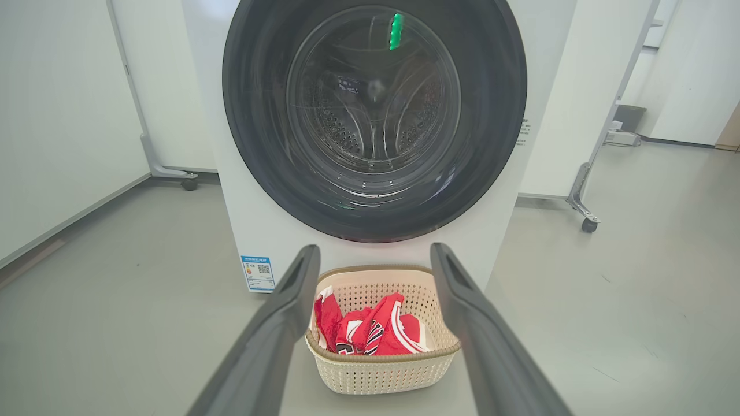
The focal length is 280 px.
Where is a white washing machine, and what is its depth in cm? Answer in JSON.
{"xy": [376, 96], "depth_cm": 53.0}
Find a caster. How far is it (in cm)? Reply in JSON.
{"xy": [589, 226], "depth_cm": 106.4}
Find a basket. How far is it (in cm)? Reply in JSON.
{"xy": [355, 374], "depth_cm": 47.0}
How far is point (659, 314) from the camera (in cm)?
70.5
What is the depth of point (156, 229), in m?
0.86
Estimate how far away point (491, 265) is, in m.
0.64
